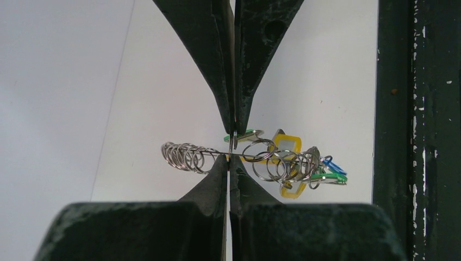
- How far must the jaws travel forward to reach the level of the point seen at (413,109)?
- 11.5 centimeters
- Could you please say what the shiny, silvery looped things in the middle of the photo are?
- They are metal rings, linked or bunched together like key rings.
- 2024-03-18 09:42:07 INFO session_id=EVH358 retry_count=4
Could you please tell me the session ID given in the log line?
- EVH358
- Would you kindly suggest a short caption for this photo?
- Gripper holding metal rings and colourful tags
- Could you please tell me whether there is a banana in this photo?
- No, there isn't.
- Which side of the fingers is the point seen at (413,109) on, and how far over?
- 22.0 centimeters to the right
